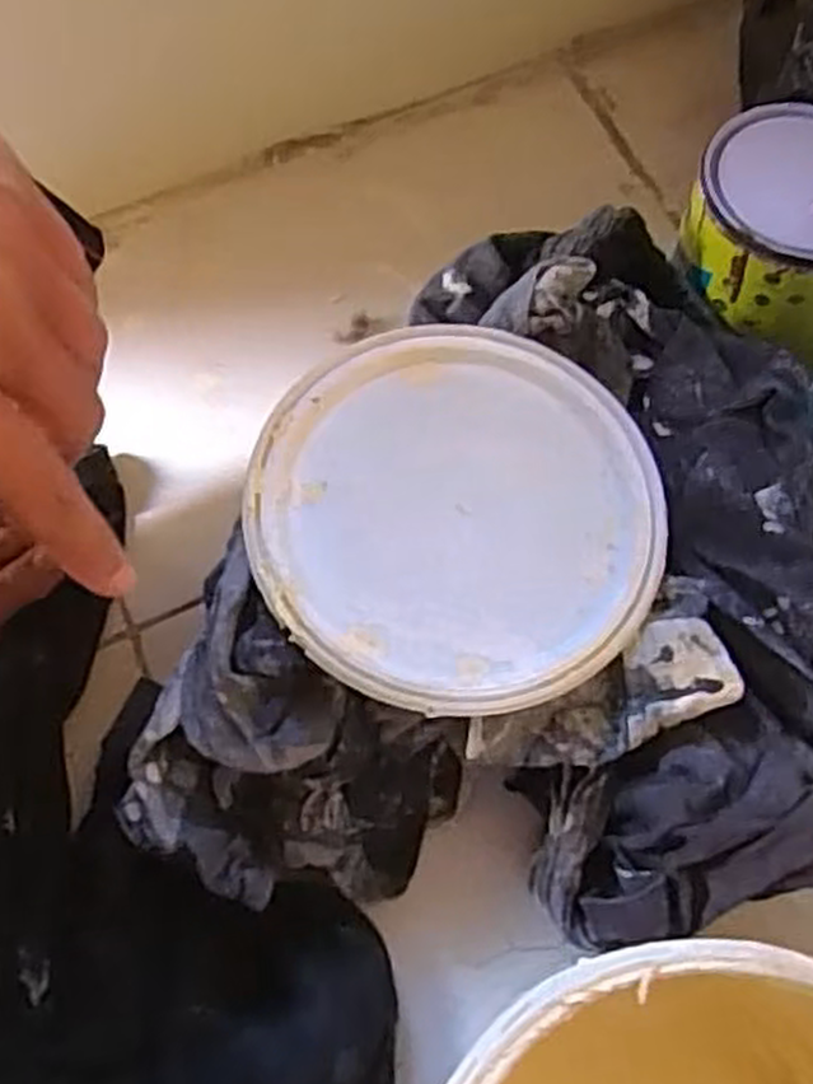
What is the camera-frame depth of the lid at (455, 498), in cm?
42.9
